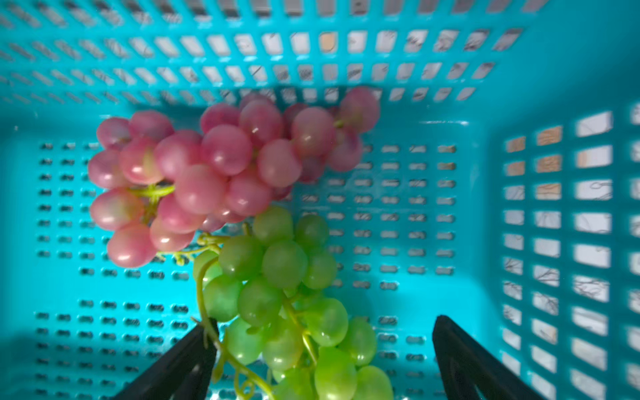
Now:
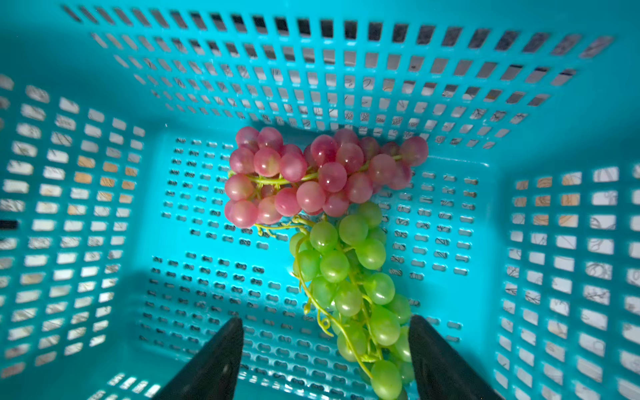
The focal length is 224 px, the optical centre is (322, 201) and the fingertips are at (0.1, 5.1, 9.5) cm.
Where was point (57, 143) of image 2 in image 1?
out of view
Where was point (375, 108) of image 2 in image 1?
[291, 55]
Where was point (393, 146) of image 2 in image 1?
[333, 112]
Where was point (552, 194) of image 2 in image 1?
[563, 152]
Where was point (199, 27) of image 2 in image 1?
out of view
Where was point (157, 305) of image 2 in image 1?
[53, 376]
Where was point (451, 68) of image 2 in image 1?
out of view
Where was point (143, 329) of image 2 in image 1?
out of view
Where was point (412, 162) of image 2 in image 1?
[360, 129]
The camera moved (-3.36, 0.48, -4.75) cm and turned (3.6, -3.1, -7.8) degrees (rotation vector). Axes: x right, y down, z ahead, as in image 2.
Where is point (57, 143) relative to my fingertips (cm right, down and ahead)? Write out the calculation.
Same point in image 1: out of view, so can't triangulate
Depth ≈ 14.6 cm
Right of the camera ≈ -17.3 cm
Down from the camera ≈ -3.5 cm
Offset = (right, down, depth) − fingertips = (-17.3, -3.5, 14.6) − (0.1, 5.1, 9.5) = (-17.4, -8.6, 5.1) cm
Between the fingers? no
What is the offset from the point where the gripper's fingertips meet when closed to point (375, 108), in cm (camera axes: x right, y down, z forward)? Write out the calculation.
Same point in image 1: (291, 55)
Lens distortion: small
Corrected for the turn = (291, 55) rotated by (-3.6, 3.1, 7.8) degrees = (322, 73)
Disparity in x = 322 − 375 = -53 px
Pixels from centre = 322 − 322 = 0 px
Depth = (focal length × move right − pixels from centre × move ahead) ÷ disparity = (224 × (-3.36) − 0 × (-4.75)) ÷ (-53) = (-752.64 − 0) ÷ (-53) = -752.64 ÷ (-53) = 14.2 cm
Right of the camera ≈ 3.3 cm
Down from the camera ≈ -5.5 cm
Offset = (right, down, depth) − fingertips = (3.3, -5.5, 14.2) − (0.1, 5.1, 9.5) = (3.2, -10.6, 4.7) cm
Between the fingers? no
